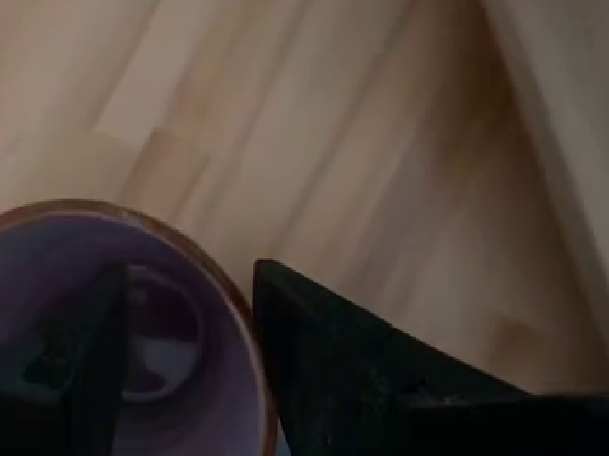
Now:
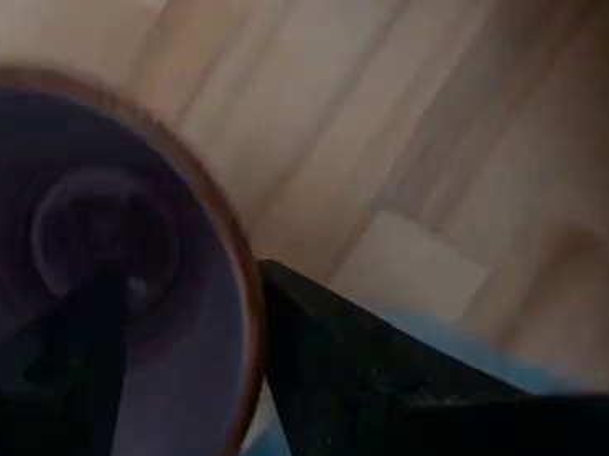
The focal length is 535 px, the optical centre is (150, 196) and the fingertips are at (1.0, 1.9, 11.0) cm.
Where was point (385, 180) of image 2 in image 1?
[348, 270]
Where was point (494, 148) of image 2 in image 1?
[433, 250]
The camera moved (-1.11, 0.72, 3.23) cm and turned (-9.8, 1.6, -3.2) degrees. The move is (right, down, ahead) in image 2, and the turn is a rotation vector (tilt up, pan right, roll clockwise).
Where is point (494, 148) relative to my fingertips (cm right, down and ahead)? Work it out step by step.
Same point in image 1: (433, 250)
Lens distortion: small
With the camera's turn undone = (433, 250) rotated by (9.8, -1.6, 3.2) degrees = (412, 173)
Parallax in x = 412 − 494 = -82 px
Pixels from centre = 412 − 150 = 262 px
Depth = (focal length × move right − pixels from centre × move ahead) ÷ parallax = (535 × (-1.11) − 262 × 3.23) ÷ (-82) = (-593.85 − 846.26) ÷ (-82) = -1440.11 ÷ (-82) = 17.6 cm
Right of the camera ≈ 11.5 cm
Down from the camera ≈ -1.6 cm
From the fingertips = (right, down, depth) − fingertips = (11.5, -1.6, 17.6) − (1.0, 1.9, 11.0) = (10.5, -3.5, 6.6) cm
If I closed now, would that point be between the fingertips? no
